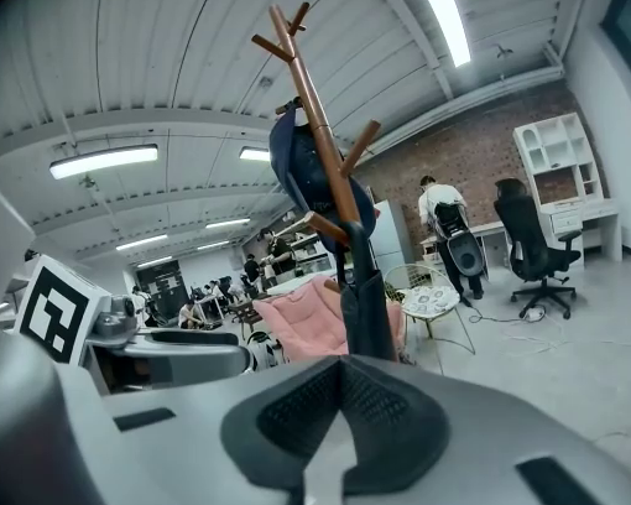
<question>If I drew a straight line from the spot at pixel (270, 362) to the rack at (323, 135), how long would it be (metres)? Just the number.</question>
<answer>1.85</answer>
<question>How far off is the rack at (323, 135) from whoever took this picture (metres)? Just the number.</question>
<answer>0.27</answer>
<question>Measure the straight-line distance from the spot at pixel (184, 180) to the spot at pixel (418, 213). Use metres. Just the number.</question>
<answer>3.87</answer>
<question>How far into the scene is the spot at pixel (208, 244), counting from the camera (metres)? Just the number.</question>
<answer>4.73</answer>
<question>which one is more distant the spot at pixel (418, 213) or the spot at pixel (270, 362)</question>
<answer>spot at pixel (418, 213)</answer>
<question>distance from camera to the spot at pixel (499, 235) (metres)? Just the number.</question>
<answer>1.79</answer>
